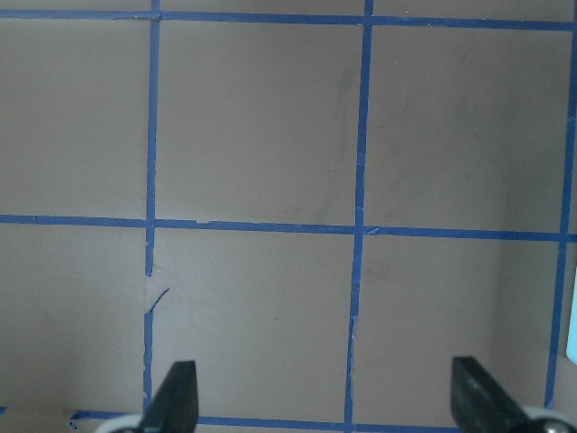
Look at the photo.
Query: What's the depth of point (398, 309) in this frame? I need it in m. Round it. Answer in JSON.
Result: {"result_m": 0.50}
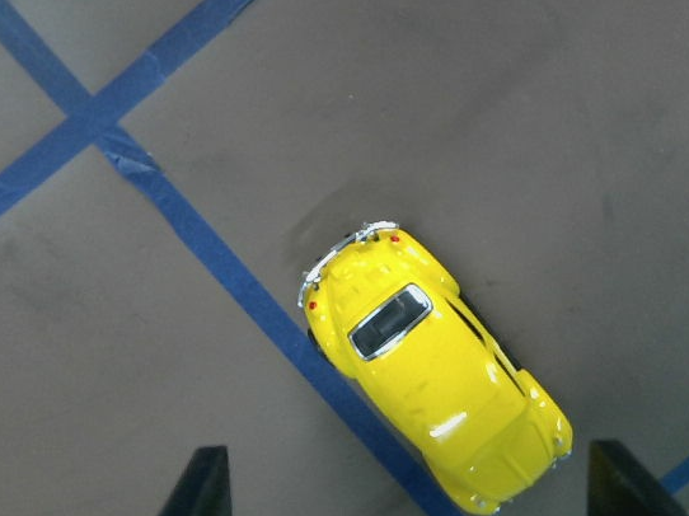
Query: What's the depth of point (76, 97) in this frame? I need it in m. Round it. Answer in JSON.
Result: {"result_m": 0.18}
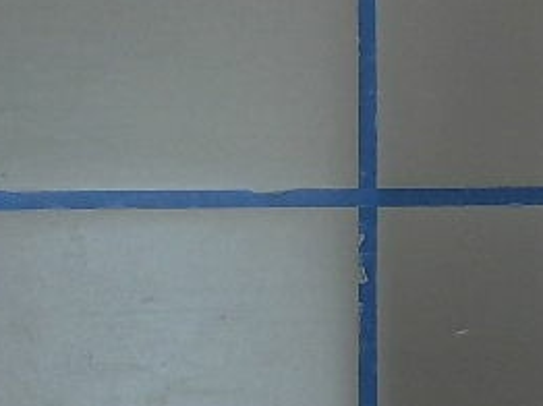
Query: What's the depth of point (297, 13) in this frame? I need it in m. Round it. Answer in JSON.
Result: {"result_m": 0.51}
